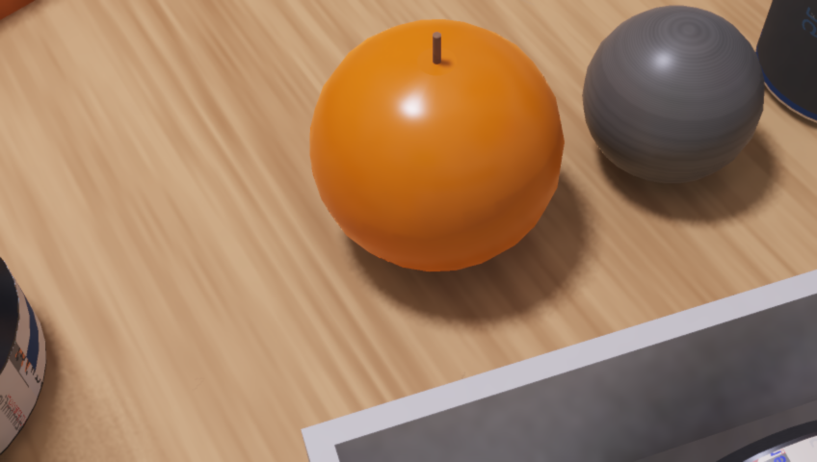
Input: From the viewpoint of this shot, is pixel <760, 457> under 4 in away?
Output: No
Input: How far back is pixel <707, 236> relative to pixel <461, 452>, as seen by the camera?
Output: Roughly 3.8 in farther from the camera.
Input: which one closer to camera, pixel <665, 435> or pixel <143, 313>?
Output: Pixel <665, 435> is nearer the lens.
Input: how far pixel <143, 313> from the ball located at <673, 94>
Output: I get 7.2 in.
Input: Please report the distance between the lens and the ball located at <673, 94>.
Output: Its depth is about 12.4 in.
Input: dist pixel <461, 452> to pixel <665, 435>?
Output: About 2.8 in, straight-line.
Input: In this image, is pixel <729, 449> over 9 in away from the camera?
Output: Yes
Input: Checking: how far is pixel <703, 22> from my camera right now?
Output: That's 12.7 in.
